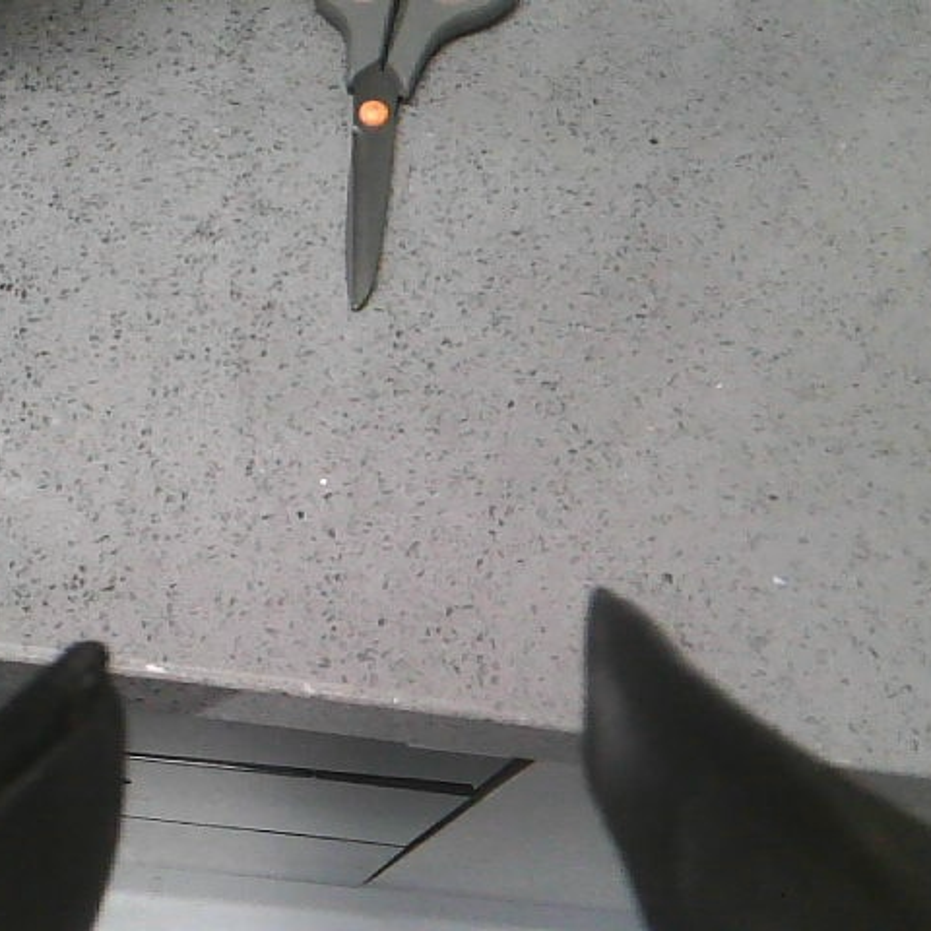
Depth-wise, along the approach, the scissors lies in front of the fingers by 28.7 centimetres.
Going by the hand-eye camera, the hand must shift toward the scissors up.
To line up with the scissors, the gripper must shift right.
